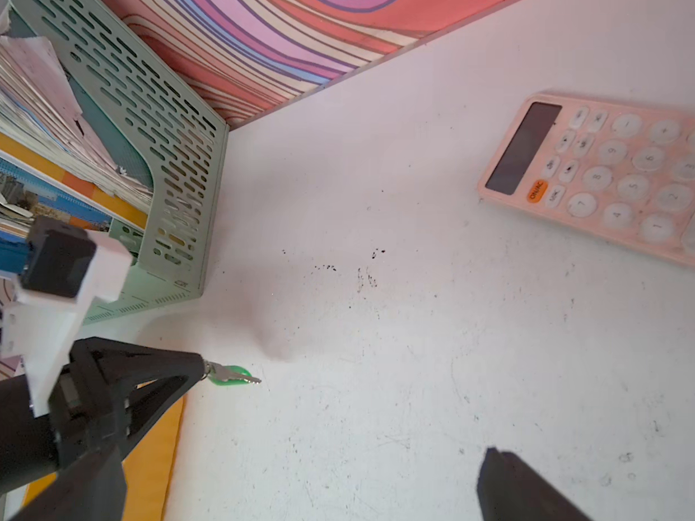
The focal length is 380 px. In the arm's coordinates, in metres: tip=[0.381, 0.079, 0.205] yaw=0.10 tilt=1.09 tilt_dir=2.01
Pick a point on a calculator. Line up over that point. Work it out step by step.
Calculator: at (630, 175)
Spot straight below the gripper: (473, 488)
Gap right in the image ≈ 0.134 m
Gap up in the image ≈ 0.161 m
Image right, in the arm's axes = (cos(yaw), sin(yaw)) = (cos(0.10), sin(0.10)) = (0.995, 0.100)
Image up, in the arm's axes = (-sin(yaw), cos(yaw)) = (-0.100, 0.995)
Move = gap right × image right + gap up × image up = 0.134 × (0.995, 0.100) + 0.161 × (-0.100, 0.995) = (0.117, 0.174) m
New position = tip + move = (0.381, 0.079) + (0.117, 0.174) = (0.498, 0.253) m
Length of the move = √(0.117² + 0.174²) = 0.210 m
Lined up before moving (within 0.02 m)? 0.210 ≥ 0.02, so no
